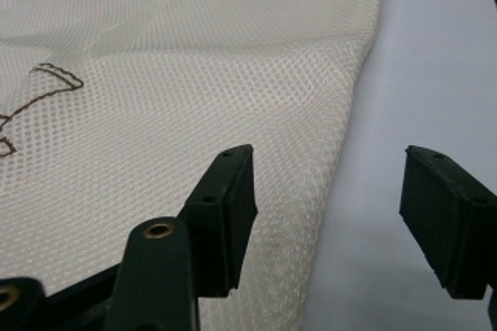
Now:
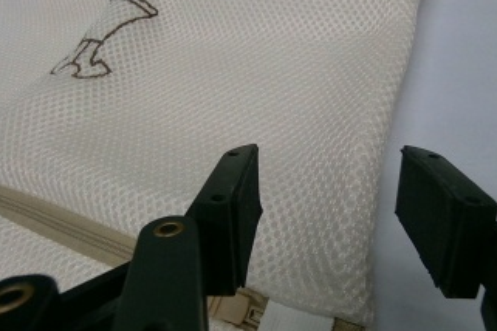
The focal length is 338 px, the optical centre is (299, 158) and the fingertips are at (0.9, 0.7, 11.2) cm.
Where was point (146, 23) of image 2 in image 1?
[67, 96]
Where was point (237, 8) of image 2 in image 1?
[167, 79]
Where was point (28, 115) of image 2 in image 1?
out of view
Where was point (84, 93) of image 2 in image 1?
out of view
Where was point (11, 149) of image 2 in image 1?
out of view
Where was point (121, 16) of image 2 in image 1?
[38, 89]
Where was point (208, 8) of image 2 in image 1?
[137, 79]
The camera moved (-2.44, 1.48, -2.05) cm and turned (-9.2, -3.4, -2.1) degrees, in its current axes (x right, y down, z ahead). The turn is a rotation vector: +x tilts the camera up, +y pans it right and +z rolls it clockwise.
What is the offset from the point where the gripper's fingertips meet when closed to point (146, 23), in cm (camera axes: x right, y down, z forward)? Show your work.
Match in image 1: (67, 96)
Lens distortion: small
Without the rotation = (67, 96) rotated by (9.2, 3.4, 2.1) degrees = (89, 33)
Disparity in x = 89 − 146 = -57 px
Pixels from centre = 89 − 299 = -210 px
Depth = (focal length × move right − pixels from centre × move ahead) / disparity = (338 × (-2.44) − (-210) × (-2.05)) / (-57) = (-824.72 − 430.5) / (-57) = -1255.22 / (-57) = 22.0 cm
Right of the camera = (x − centre x) × depth / focal length = (146 − 299) × 22.0 / 338 = -10.0 cm
Down from the camera = (y − centre y) × depth / focal length = (23 − 158) × 22.0 / 338 = -8.8 cm
From the fingertips = (right, down, depth) − fingertips = (-10.0, -8.8, 22.0) − (0.9, 0.7, 11.2) = (-10.9, -9.5, 10.8) cm
Would closing now pinch that exact spot? no
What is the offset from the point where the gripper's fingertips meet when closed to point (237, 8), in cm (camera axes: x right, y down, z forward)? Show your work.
Match in image 1: (167, 79)
Lens distortion: small
Without the rotation = (167, 79) rotated by (9.2, 3.4, 2.1) degrees = (187, 17)
Disparity in x = 187 − 237 = -50 px
Pixels from centre = 187 − 299 = -112 px
Depth = (focal length × move right − pixels from centre × move ahead) / disparity = (338 × (-2.44) − (-112) × (-2.05)) / (-50) = (-824.72 − 229.6) / (-50) = -1054.32 / (-50) = 21.1 cm
Right of the camera = (x − centre x) × depth / focal length = (237 − 299) × 21.1 / 338 = -3.9 cm
Down from the camera = (y − centre y) × depth / focal length = (8 − 158) × 21.1 / 338 = -9.4 cm
From the fingertips = (right, down, depth) − fingertips = (-3.9, -9.4, 21.1) − (0.9, 0.7, 11.2) = (-4.8, -10.1, 9.9) cm
Would closing now pinch that exact spot? no
